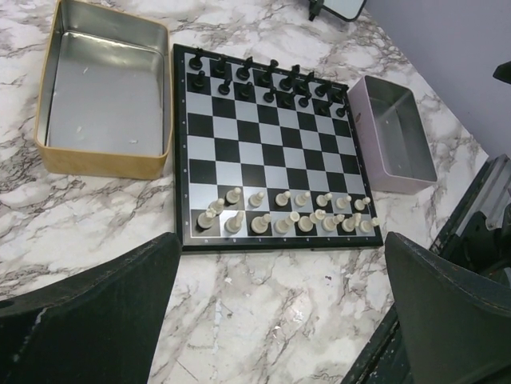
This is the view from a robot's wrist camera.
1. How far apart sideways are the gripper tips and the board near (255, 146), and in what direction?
left 46 mm
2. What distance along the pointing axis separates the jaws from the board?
around 262 mm
